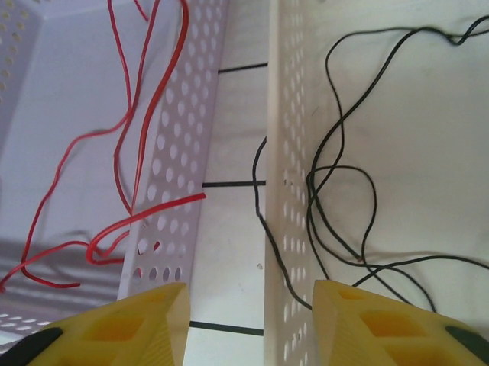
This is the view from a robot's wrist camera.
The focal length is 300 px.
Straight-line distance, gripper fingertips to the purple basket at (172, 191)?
The separation between the fingertips and the purple basket at (172, 191) measures 10.2 cm.

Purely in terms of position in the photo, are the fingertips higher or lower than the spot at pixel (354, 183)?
The fingertips are lower in the photo.

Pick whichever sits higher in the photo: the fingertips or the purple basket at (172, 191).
The purple basket at (172, 191) is higher in the photo.

